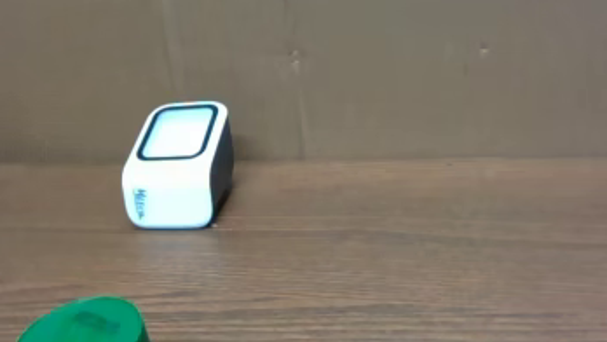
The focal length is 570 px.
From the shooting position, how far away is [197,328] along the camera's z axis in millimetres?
399

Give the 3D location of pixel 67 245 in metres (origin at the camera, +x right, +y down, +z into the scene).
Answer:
(-0.228, 0.072, 0.531)

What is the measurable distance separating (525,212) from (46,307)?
0.41 metres

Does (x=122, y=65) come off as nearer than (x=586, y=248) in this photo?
No

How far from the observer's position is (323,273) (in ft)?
1.46

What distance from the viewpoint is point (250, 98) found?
2.109 feet

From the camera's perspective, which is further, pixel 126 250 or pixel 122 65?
pixel 122 65

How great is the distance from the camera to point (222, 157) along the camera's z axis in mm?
564

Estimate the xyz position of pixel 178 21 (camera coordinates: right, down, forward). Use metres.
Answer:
(-0.139, -0.166, 0.623)

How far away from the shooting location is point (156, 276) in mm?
467

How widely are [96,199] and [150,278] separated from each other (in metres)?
0.19

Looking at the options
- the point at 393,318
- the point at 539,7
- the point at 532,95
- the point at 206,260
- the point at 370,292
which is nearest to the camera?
the point at 393,318

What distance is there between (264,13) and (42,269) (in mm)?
336

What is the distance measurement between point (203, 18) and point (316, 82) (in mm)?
143

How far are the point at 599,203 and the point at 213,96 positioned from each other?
405 millimetres

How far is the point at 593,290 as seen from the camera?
0.40m

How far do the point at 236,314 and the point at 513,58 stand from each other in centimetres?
36.3

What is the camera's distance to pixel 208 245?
0.50 meters

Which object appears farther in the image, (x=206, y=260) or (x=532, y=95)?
(x=532, y=95)

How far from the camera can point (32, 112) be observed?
72.2cm

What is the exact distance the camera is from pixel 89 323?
28.2 centimetres

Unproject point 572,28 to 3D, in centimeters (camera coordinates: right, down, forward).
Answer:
(24.8, -13.1, 53.9)

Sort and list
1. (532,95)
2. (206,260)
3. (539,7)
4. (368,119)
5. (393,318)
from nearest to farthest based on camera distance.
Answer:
(393,318) → (206,260) → (539,7) → (532,95) → (368,119)
